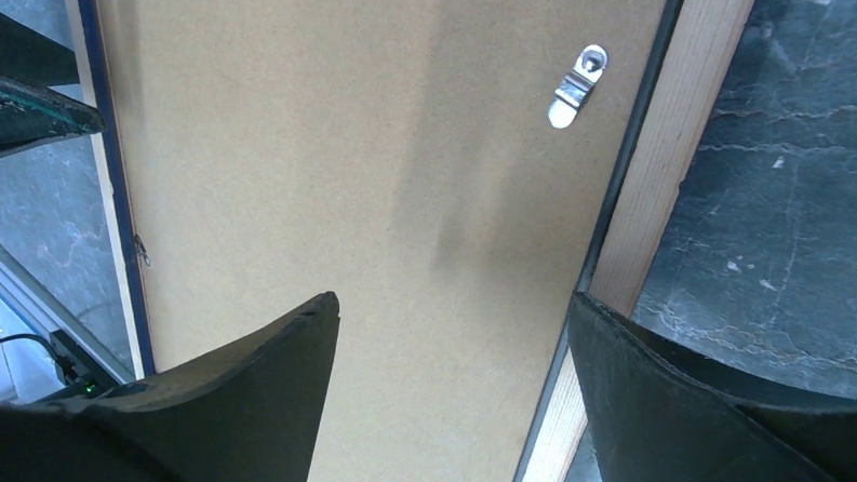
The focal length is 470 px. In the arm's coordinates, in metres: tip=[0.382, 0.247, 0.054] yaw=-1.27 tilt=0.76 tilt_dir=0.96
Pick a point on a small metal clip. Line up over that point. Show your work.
Small metal clip: pixel (574, 90)
Going straight down, the gripper lands at: (497, 270)
Error right in the picture ~ 0.025 m
Error up in the picture ~ 0.064 m
Picture right, in the arm's axes = (cos(yaw), sin(yaw)) = (cos(-1.27), sin(-1.27)) = (0.296, -0.955)
Picture up, in the arm's axes = (-sin(yaw), cos(yaw)) = (0.955, 0.296)
Move = error right * picture right + error up * picture up = 0.025 * (0.296, -0.955) + 0.064 * (0.955, 0.296) = (0.069, -0.005) m
Target = tip + move = (0.382, 0.247) + (0.069, -0.005) = (0.451, 0.242) m
Distance to move = sqrt(0.069**2 + (-0.005)**2) = 0.069 m
Already lined up (within 0.02 m)? 0.069 >= 0.02, so no
